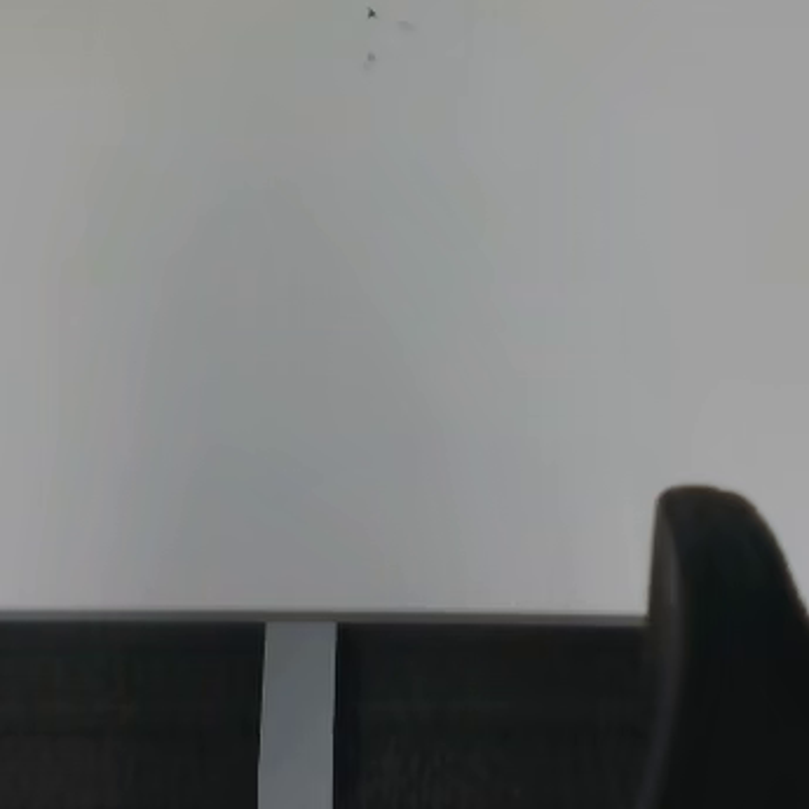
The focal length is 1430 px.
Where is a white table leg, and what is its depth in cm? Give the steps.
Location: (289, 774)
Endpoints: (260, 715), (330, 717)
Size in the image = √((330 − 260)² + (717 − 715)²) = 70 px
Actual size ≈ 5.9 cm
Depth = focal length × actual size ÷ size in the image = 1430 × 5.9 ÷ 70 = 120.5 cm
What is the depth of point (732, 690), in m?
0.092
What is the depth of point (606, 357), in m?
0.498
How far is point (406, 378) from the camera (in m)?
0.497
